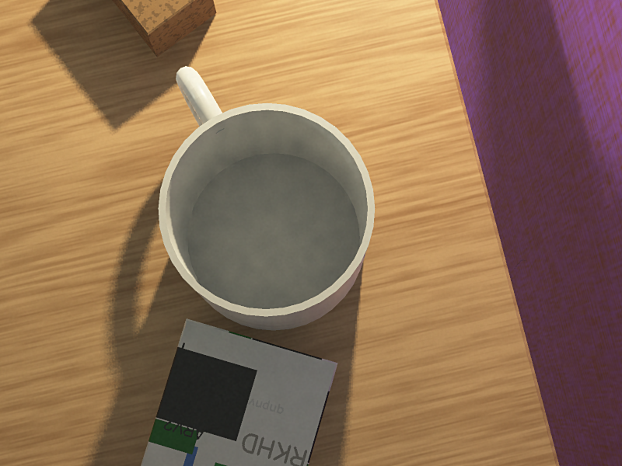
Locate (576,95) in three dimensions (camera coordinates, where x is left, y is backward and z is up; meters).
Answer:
(-0.141, -0.618, 0.073)

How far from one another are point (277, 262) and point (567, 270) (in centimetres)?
23.4

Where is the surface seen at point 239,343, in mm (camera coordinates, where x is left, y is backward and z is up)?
(33, -543, -52)

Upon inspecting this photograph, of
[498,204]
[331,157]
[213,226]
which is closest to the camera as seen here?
[331,157]

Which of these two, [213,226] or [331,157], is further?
[213,226]

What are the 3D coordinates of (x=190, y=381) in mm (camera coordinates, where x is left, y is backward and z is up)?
(56, -541, -69)

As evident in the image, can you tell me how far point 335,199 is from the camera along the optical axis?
0.578 m

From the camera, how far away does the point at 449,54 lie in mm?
594

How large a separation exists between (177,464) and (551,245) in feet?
1.056

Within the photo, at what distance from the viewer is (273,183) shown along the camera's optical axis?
57.9 centimetres

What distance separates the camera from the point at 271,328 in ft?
1.823

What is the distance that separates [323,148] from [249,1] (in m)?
0.107

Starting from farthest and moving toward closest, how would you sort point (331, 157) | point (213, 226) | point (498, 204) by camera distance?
point (498, 204)
point (213, 226)
point (331, 157)

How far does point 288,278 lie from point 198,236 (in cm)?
4.9

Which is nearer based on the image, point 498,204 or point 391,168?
point 391,168

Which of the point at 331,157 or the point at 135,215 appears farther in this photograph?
the point at 135,215

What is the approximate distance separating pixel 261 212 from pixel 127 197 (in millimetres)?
68

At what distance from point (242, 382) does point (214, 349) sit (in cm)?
2.0

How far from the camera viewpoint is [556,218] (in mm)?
724

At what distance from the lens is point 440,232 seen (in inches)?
22.81

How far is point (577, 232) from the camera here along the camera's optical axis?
0.682 meters

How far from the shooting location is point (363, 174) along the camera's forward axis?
493 mm

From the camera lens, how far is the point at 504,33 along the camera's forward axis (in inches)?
29.32
